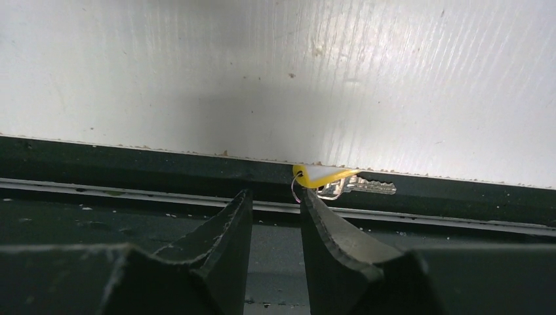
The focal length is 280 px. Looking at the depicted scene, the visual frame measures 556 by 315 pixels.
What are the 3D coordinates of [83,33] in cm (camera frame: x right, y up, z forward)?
(-7.7, 5.0, 11.1)

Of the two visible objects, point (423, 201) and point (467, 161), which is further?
point (423, 201)

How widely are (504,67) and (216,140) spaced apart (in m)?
0.130

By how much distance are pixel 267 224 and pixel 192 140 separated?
0.203 ft

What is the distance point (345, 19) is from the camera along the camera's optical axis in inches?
4.37

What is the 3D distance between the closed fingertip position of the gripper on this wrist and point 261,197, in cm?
1.2

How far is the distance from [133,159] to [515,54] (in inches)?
7.09

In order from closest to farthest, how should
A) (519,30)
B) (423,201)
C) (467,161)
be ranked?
1. (519,30)
2. (467,161)
3. (423,201)

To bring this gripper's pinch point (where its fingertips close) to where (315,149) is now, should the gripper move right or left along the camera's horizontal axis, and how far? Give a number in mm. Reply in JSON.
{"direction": "right", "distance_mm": 19}

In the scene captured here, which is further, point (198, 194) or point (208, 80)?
point (198, 194)

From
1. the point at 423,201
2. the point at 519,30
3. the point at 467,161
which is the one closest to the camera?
the point at 519,30

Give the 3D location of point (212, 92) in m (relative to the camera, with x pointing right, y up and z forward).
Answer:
(-0.028, 0.029, 0.122)

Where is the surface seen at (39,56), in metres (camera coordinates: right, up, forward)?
(-0.097, 0.042, 0.114)

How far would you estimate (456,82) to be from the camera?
0.401ft

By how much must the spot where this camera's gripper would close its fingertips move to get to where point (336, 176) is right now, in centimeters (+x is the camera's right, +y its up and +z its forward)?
(3.2, 0.9, 0.0)

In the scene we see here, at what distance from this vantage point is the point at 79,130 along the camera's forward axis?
0.128m

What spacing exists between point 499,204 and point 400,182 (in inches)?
2.45

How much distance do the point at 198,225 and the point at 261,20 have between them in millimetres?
108

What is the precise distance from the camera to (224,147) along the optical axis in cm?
13.3

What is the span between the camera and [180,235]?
15.9 centimetres

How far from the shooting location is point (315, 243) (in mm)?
88

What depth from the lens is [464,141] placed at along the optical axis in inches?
5.28

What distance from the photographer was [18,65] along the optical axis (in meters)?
0.116

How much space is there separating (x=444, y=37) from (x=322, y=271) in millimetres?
105

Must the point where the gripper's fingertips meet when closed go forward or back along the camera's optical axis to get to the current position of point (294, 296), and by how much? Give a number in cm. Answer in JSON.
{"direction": "forward", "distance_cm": 2.9}

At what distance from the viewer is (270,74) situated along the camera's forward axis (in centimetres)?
11.9

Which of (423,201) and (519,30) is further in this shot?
(423,201)
